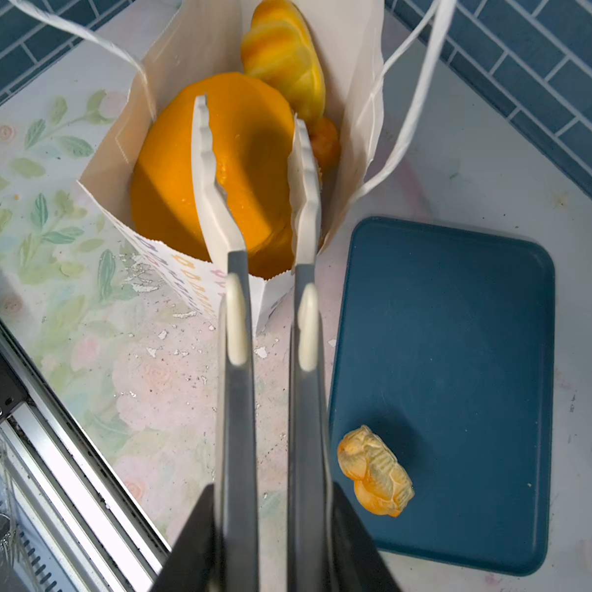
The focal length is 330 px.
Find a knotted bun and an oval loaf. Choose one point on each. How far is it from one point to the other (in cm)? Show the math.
Knotted bun: at (376, 471), depth ≈ 33.2 cm
Oval loaf: at (285, 55), depth ≈ 24.0 cm
Difference across the image ≈ 33.4 cm
Depth difference = 33.2 - 24.0 = 9.2 cm
Straight-line distance = √(difference across the image² + depth difference²) = √(33.4² + 9.2²) = 34.6 cm
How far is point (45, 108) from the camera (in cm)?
49.8
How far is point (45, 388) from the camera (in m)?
0.441
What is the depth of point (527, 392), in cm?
42.5
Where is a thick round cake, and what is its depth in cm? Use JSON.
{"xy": [226, 164], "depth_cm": 18.9}
